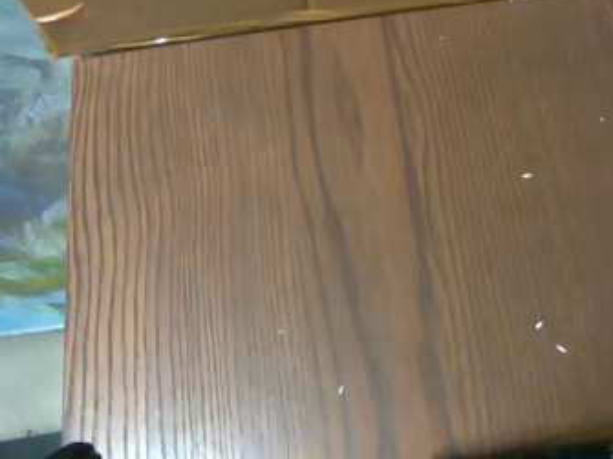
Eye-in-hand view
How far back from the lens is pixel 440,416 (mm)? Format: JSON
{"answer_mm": 373}
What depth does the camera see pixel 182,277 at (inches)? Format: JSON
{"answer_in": 17.0}
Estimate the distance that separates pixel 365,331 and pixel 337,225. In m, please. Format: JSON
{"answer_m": 0.081}
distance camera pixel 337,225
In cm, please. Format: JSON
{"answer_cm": 43.2}
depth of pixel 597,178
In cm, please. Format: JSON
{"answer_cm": 42.2}
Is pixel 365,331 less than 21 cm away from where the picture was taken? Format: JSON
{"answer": false}
